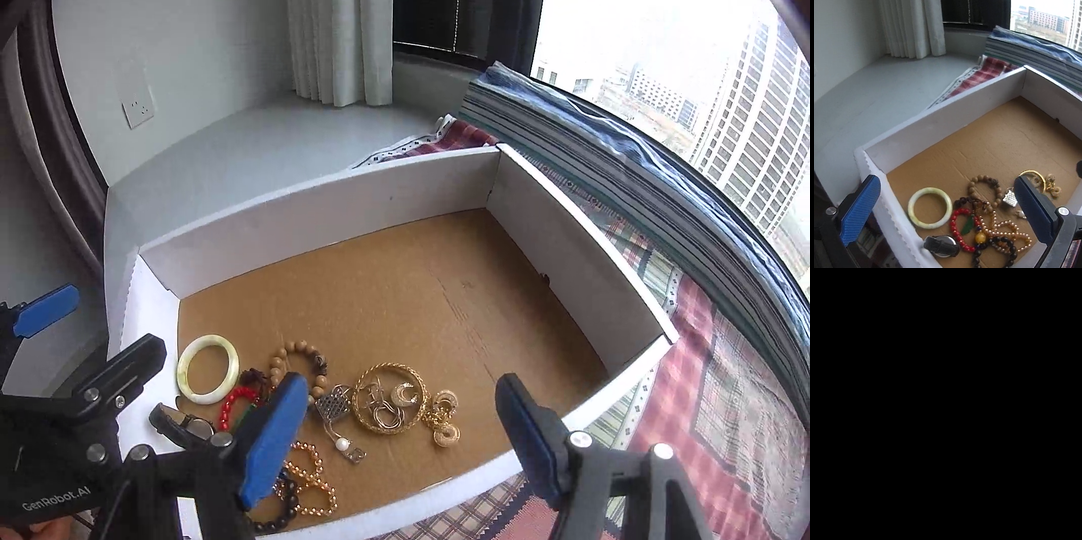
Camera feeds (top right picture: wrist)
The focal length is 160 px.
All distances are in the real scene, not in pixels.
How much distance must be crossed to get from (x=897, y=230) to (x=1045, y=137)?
369 mm

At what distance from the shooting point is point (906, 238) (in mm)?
155

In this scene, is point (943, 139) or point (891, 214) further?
point (943, 139)

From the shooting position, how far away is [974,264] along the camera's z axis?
0.610 ft

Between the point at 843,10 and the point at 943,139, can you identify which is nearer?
the point at 943,139

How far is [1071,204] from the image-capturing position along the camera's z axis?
22.7 cm

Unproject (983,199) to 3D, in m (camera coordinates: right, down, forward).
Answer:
(0.063, 0.117, 0.266)

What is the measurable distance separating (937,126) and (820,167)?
1.132ft

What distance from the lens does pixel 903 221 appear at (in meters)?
0.197

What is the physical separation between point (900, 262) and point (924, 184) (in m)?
0.172

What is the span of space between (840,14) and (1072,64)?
3.396ft

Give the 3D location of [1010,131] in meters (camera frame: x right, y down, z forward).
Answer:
(0.150, -0.005, 0.366)

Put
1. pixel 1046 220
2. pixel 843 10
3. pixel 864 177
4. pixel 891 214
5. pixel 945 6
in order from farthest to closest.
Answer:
1. pixel 945 6
2. pixel 843 10
3. pixel 864 177
4. pixel 891 214
5. pixel 1046 220

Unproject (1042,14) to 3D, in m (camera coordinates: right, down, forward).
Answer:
(0.434, -0.540, 0.480)

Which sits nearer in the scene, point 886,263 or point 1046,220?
point 1046,220

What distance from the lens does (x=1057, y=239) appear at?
4.7 centimetres

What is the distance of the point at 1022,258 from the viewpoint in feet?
0.597

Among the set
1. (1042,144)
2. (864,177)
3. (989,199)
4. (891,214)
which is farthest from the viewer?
(1042,144)

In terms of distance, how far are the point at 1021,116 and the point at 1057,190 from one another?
0.708 feet

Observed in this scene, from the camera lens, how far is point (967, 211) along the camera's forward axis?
0.249 m

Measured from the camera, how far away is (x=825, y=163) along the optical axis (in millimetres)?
341

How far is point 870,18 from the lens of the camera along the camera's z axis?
0.619m

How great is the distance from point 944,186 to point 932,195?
0.029 meters
